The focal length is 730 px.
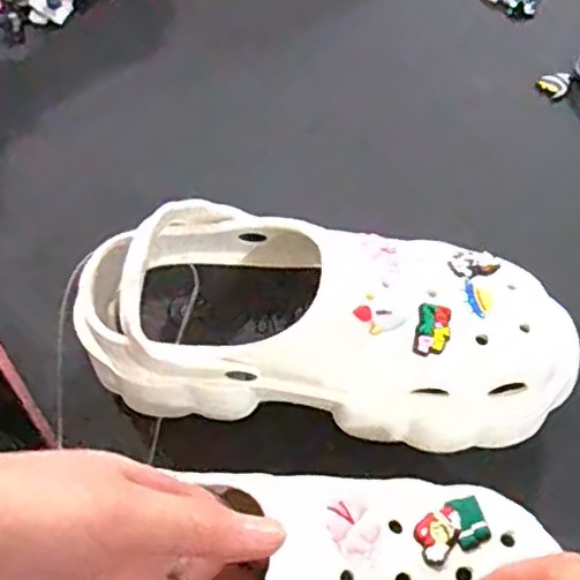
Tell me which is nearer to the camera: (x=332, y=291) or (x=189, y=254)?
(x=332, y=291)

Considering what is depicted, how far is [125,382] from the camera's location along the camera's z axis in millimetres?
391

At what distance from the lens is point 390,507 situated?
31.9 cm

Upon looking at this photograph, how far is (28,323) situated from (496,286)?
0.35 m

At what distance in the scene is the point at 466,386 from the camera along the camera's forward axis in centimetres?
37.1

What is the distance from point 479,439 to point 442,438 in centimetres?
2.1

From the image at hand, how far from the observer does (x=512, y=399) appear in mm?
377

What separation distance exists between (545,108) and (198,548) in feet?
1.50

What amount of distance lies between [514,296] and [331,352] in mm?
104

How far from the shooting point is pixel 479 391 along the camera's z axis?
0.37 meters

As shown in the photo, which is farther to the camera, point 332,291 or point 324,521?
point 332,291

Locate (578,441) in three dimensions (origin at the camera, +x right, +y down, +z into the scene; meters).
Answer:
(0.167, 0.088, 0.415)

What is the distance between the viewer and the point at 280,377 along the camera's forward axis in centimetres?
37.3

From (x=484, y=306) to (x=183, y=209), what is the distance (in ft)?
0.54

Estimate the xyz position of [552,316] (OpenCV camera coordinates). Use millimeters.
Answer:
(142, 15, 389)

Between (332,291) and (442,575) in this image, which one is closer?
(442,575)

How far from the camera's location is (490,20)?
0.62m

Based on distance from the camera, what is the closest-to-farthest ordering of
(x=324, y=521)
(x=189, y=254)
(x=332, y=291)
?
(x=324, y=521), (x=332, y=291), (x=189, y=254)

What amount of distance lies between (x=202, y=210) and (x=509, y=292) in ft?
0.55

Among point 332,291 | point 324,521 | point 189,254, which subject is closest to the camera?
point 324,521

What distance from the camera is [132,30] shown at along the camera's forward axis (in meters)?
0.60

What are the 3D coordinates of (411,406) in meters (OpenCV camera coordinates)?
(0.063, 0.061, 0.378)

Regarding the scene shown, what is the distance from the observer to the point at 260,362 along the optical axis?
0.36 metres
